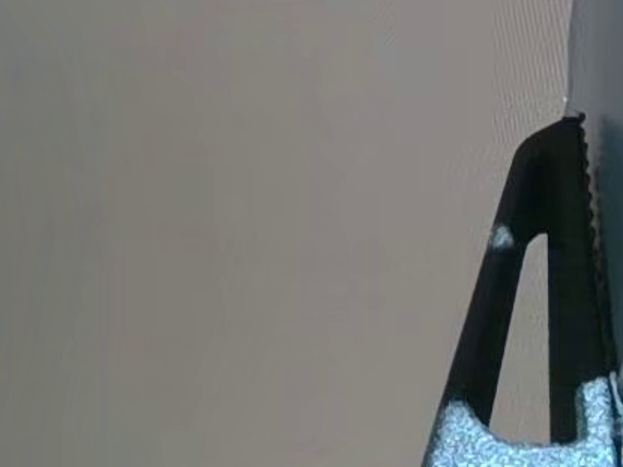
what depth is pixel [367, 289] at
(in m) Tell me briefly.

0.283 m or so.

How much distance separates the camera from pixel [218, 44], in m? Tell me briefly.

Its depth is about 0.332 m.

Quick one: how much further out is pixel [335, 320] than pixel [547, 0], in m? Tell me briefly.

Something like 0.095 m.

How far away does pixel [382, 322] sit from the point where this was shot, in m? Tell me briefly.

I'd say 0.281 m.

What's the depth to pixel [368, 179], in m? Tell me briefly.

Its depth is about 0.274 m.

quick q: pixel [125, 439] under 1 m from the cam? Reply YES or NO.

YES.

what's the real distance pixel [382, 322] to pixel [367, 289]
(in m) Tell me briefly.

~0.011 m

